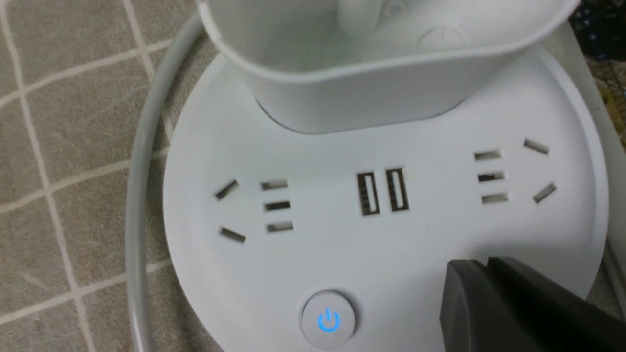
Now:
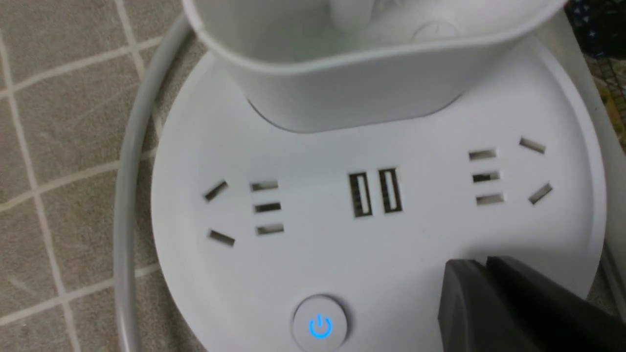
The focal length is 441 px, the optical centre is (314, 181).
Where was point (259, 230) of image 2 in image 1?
[269, 227]
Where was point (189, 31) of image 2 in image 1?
[198, 35]
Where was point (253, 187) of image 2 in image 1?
[263, 186]
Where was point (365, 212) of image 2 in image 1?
[372, 210]
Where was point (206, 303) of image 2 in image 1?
[217, 299]
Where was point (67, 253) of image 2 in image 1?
[80, 250]
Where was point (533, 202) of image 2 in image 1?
[537, 201]
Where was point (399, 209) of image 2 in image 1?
[406, 207]
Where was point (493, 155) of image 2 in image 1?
[498, 156]
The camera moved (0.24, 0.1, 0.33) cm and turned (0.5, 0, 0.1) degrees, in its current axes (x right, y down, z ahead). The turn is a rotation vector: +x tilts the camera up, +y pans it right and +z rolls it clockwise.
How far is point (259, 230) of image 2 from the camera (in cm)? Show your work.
Same point in image 1: (269, 227)
Lens distortion: small
Without the rotation = (269, 227) rotated by (-0.5, 0, -0.1) degrees = (269, 231)
Disparity in x = 269 − 259 = 10 px
Pixels from centre = 269 − 314 = -45 px
Depth = (focal length × move right − pixels from centre × move ahead) ÷ disparity = (441 × 0.24 − (-45) × 0.33) ÷ 10 = (105.84 − (-14.85)) ÷ 10 = 120.69 ÷ 10 = 12.1 cm
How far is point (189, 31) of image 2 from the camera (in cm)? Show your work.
Same point in image 1: (198, 35)
Lens distortion: small
Without the rotation = (198, 35) rotated by (-0.5, 0, -0.1) degrees = (198, 39)
Disparity in x = 198 − 189 = 9 px, too small to triangulate
Depth by eye ≈ 15.8 cm
